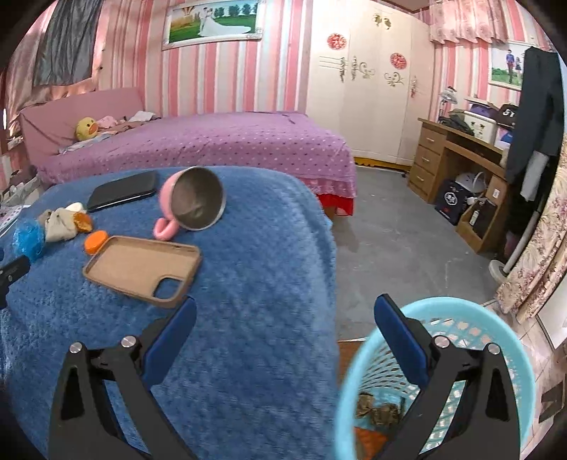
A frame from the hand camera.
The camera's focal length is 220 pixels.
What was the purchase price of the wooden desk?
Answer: The photo cannot show its price.
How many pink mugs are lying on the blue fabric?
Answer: One mug.
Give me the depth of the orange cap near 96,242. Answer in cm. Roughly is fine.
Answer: 21 cm
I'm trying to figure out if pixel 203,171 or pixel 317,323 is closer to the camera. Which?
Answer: pixel 317,323
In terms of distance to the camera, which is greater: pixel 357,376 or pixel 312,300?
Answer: pixel 312,300
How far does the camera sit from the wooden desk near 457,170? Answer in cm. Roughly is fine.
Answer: 144 cm
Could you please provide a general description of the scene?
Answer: The scene shows a bedroom with striped pink wallpaper, a bed with a purple cover, a pale wardrobe and a wooden desk. In the foreground, several small items, including a pink mug lying on its side, rest on a surface covered with blue fabric. A light blue plastic basket stands at the lower right, and dark gripper fingers extend into the view.
